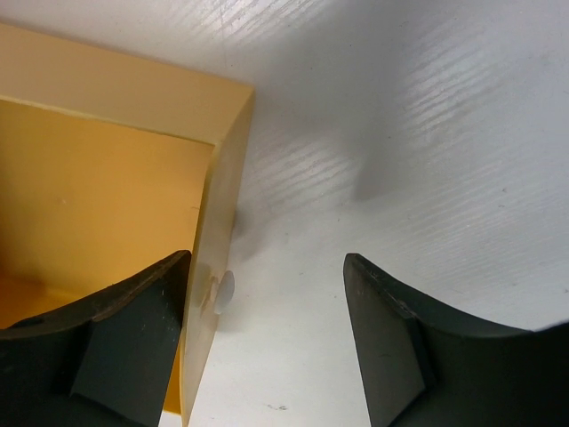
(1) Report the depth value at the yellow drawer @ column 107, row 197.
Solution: approx. 18.3 centimetres
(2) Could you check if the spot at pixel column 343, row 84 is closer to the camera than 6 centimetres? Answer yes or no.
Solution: no
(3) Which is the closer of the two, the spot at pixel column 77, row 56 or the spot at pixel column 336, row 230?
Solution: the spot at pixel column 77, row 56
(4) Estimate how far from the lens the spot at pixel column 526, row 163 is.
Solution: approx. 13.9 centimetres
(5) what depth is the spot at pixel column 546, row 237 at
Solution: approx. 15.8 centimetres
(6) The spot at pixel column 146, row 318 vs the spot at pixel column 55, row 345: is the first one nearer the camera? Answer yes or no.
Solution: no
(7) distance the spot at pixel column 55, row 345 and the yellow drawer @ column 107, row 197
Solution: approx. 13.8 centimetres
